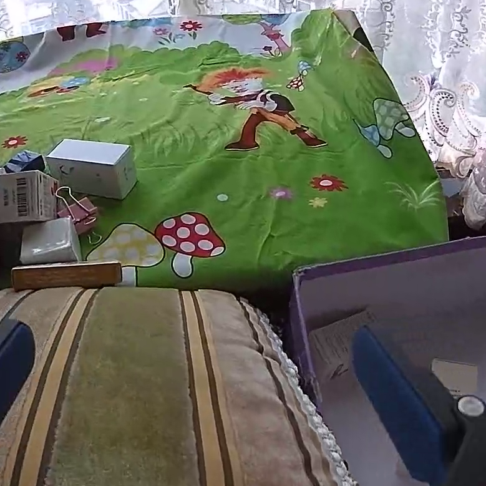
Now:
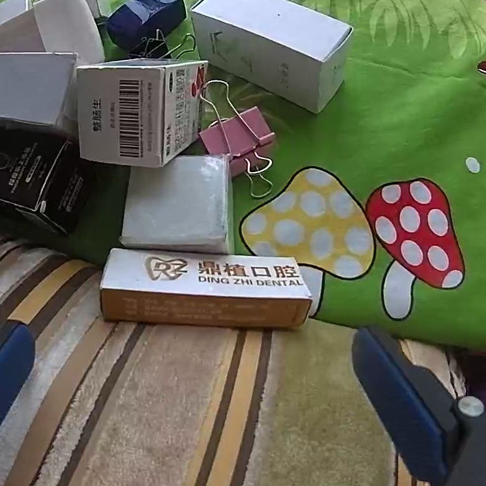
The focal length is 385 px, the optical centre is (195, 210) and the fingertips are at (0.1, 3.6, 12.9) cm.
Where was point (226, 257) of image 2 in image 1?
[77, 262]
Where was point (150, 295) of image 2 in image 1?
[38, 271]
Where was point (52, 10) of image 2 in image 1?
out of view
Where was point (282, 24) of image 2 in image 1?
[96, 152]
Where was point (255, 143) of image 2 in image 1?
[87, 213]
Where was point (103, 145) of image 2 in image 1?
[9, 212]
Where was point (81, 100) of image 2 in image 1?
out of view
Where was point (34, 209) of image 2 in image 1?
out of view
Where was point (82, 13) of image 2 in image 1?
out of view
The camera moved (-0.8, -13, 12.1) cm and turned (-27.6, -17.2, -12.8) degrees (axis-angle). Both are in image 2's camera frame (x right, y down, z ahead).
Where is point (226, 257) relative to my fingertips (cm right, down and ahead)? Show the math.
In image 1: (77, 262)
Lens distortion: small
Without the rotation = (77, 262) rotated by (27.6, 17.2, 12.8) degrees = (207, 57)
Disparity in y = 57 - 257 = -200 px
Pixels from centre = 57 - 210 = -153 px
Depth = (focal length × move down - pixels from centre × move ahead) / disparity = (385 × (-13) - (-153) × 12.1) / (-200) = (-5005 - (-1851.3)) / (-200) = -3153.7 / (-200) = 15.8 cm
Right of the camera = (x - centre x) × depth / focal length = (226 - 195) × 15.8 / 385 = 1.3 cm
Down from the camera = (y - centre y) × depth / focal length = (257 - 210) × 15.8 / 385 = 1.9 cm
From the fingertips = (right, down, depth) - fingertips = (1.3, 1.9, 15.8) - (0.1, 3.6, 12.9) = (1.2, -1.7, 2.9) cm
Between the fingers? no
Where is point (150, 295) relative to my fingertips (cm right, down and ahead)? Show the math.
In image 1: (38, 271)
Lens distortion: noticeable, but triangulation still works here
Without the rotation = (38, 271) rotated by (27.6, 17.2, 12.8) degrees = (169, 59)
Disparity in y = 59 - 295 = -236 px
Pixels from centre = 59 - 210 = -151 px
Depth = (focal length × move down - pixels from centre × move ahead) / disparity = (385 × (-13) - (-151) × 12.1) / (-236) = (-5005 - (-1827.1)) / (-236) = -3177.9 / (-236) = 13.5 cm
Right of the camera = (x - centre x) × depth / focal length = (150 - 195) × 13.5 / 385 = -1.6 cm
Down from the camera = (y - centre y) × depth / focal length = (295 - 210) × 13.5 / 385 = 3.0 cm
From the fingertips = (right, down, depth) - fingertips = (-1.6, 3.0, 13.5) - (0.1, 3.6, 12.9) = (-1.7, -0.6, 0.6) cm
Between the fingers? maybe
